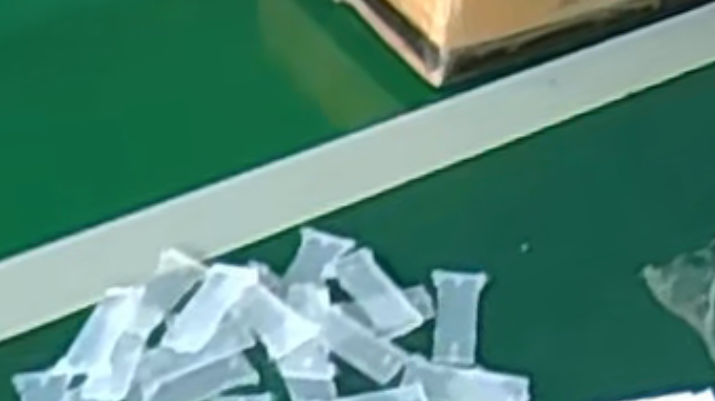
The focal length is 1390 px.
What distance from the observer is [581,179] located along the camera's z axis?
0.64 metres

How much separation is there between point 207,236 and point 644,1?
276 millimetres

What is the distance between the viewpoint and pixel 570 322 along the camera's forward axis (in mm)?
574

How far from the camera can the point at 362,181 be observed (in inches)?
25.08

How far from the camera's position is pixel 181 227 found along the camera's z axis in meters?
0.61

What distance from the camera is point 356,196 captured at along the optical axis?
24.85 inches

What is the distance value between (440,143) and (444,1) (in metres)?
0.07

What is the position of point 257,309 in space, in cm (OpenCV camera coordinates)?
(-4.0, 4.3, 56.8)

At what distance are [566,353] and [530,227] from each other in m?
0.07

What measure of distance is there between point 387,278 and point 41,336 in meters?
0.14

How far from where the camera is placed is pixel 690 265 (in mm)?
601

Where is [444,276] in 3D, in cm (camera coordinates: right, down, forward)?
(3.7, 3.2, 59.2)

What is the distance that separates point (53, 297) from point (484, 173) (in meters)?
0.20

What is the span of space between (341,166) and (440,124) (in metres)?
0.06

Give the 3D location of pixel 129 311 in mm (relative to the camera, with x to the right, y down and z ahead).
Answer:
(-91, 44, 569)

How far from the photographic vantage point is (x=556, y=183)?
2.101 feet

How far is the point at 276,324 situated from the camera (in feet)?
1.84

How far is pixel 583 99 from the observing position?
2.255 ft
